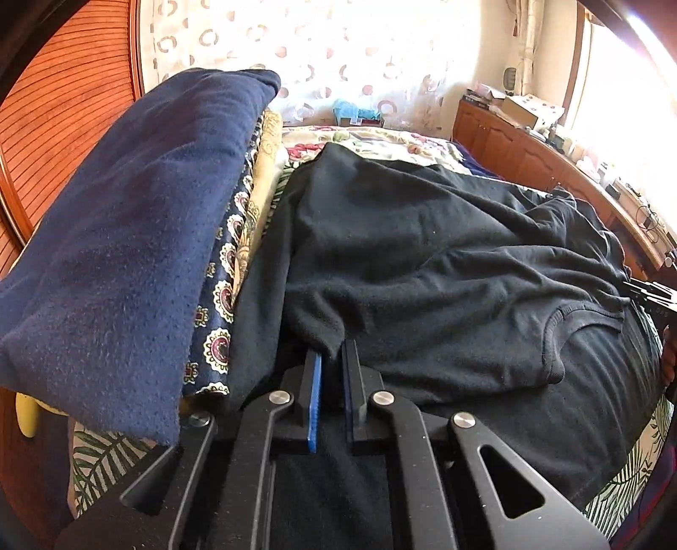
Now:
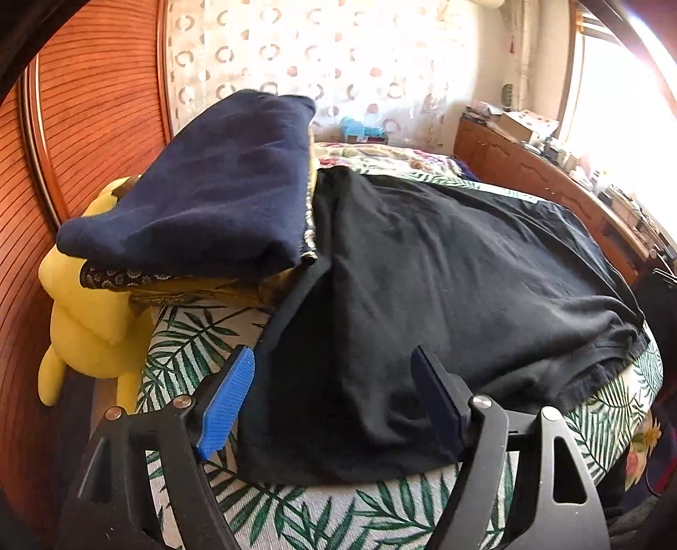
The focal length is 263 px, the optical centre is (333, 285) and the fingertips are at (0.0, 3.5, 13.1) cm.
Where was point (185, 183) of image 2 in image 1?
[68, 228]
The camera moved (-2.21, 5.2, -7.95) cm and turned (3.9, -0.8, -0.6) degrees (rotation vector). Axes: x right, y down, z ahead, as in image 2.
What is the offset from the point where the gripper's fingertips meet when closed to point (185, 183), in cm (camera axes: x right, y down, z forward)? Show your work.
Same point in image 1: (68, 228)
Lens distortion: too large to triangulate
Depth ≈ 15.8 cm
Right of the camera ≈ -10.7 cm
Down from the camera ≈ -7.4 cm
Offset = (right, down, depth) - fingertips = (-10.7, -7.4, 15.8) - (0.0, 3.5, 13.1) = (-10.7, -10.9, 2.7) cm
Between the fingers? no
